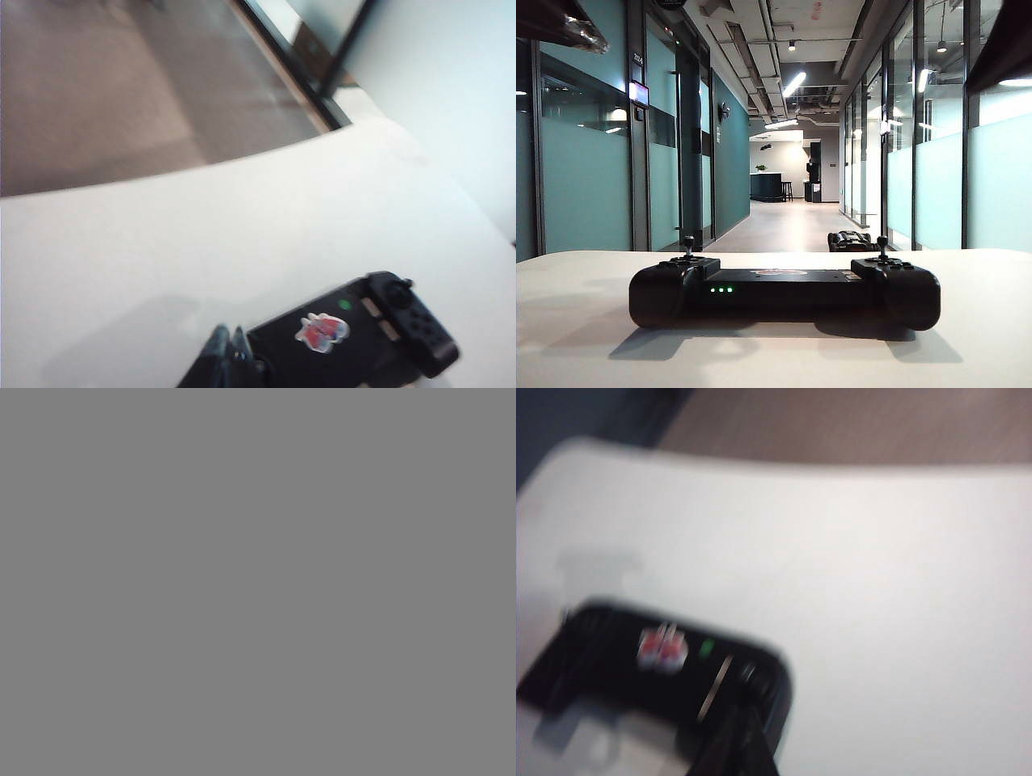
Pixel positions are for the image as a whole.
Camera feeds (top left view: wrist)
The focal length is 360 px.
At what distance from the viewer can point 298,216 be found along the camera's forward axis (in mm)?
435

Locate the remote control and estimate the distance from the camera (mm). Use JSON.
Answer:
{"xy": [354, 340], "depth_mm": 328}

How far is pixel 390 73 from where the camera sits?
4.765 feet

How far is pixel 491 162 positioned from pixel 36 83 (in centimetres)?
160.3

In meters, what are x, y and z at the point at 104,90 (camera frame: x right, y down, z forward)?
(-0.622, -0.407, 1.428)

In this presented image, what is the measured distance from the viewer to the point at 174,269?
1.131 feet

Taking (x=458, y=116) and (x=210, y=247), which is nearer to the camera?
(x=210, y=247)

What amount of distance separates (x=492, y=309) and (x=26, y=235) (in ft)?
1.670

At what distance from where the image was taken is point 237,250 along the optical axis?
38.0 cm

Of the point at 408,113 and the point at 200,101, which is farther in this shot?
the point at 200,101

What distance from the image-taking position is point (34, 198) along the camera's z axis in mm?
340

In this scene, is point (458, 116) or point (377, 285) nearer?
point (377, 285)

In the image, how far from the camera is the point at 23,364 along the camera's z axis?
26.3cm

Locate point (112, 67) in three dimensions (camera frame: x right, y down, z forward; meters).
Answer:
(-0.625, -0.526, 1.519)

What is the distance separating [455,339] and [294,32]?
1841mm

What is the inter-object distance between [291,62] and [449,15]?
854mm

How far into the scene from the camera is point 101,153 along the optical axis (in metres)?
1.249

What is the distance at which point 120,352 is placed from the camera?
0.948 feet
